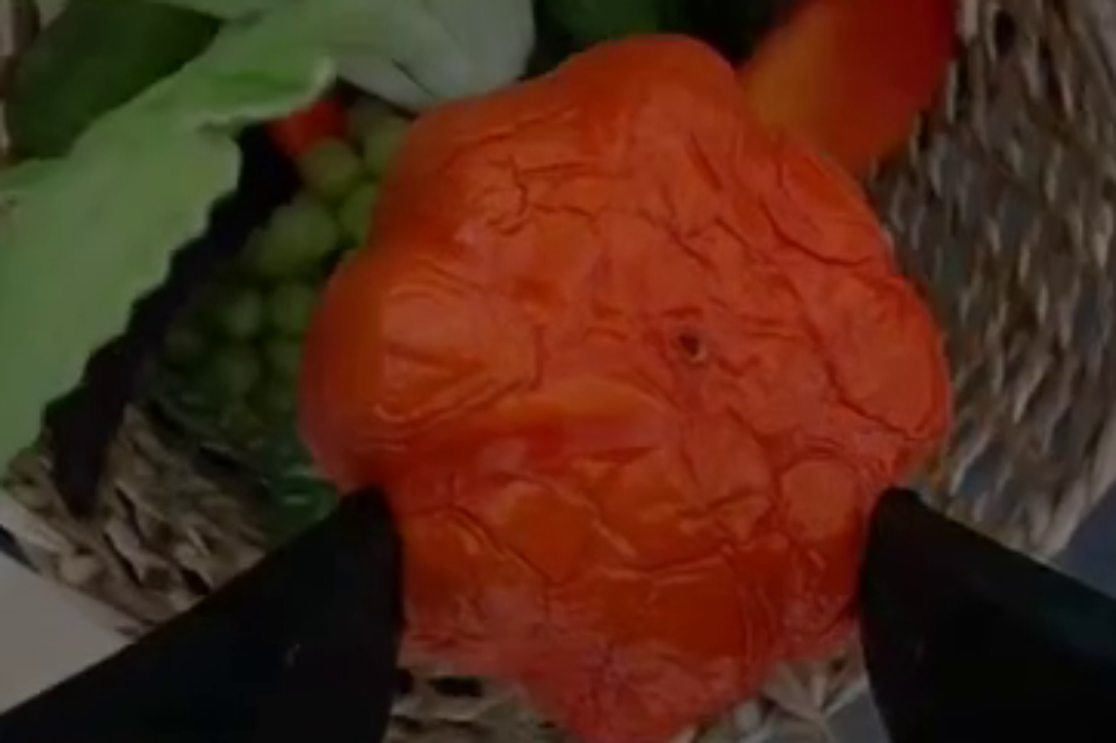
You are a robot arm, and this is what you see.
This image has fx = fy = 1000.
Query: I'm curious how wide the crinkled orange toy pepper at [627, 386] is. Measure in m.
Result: roughly 0.061 m
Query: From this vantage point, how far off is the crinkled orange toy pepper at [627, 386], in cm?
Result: roughly 10.0 cm
